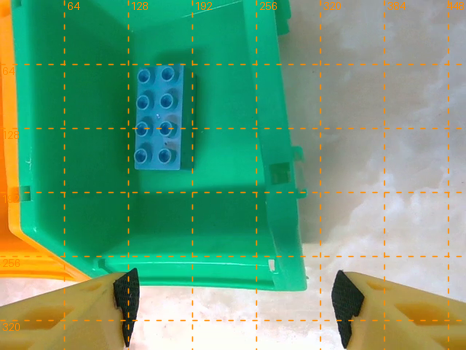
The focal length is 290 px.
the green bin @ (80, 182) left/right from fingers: Left: 80 millimeters.
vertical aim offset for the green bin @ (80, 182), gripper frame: Up: 5 millimeters.
